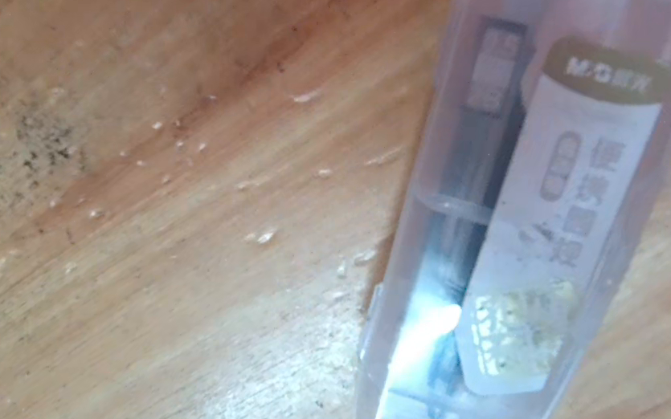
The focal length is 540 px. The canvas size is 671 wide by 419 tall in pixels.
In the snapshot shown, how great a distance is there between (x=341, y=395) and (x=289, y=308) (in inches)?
1.13

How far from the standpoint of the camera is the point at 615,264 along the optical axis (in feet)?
0.377

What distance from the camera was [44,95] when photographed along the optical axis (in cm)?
13.2

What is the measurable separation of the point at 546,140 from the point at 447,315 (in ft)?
0.138

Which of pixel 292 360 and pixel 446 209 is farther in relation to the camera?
pixel 292 360

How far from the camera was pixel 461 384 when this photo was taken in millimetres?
131

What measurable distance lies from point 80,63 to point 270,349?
0.284 feet

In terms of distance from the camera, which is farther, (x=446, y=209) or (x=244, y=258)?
(x=244, y=258)

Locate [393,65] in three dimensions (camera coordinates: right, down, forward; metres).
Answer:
(0.013, -0.031, 0.121)

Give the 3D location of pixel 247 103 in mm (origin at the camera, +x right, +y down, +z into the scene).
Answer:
(-22, -24, 127)

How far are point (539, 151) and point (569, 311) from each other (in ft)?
0.110

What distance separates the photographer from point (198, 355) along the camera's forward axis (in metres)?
0.156

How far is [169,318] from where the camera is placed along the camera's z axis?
6.01 inches

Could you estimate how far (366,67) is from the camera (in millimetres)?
121

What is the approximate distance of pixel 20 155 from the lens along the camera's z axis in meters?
0.139

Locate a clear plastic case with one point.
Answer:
(544, 170)

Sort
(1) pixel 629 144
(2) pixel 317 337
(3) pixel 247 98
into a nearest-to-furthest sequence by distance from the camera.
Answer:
(1) pixel 629 144, (3) pixel 247 98, (2) pixel 317 337

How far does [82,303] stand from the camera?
15.5 centimetres
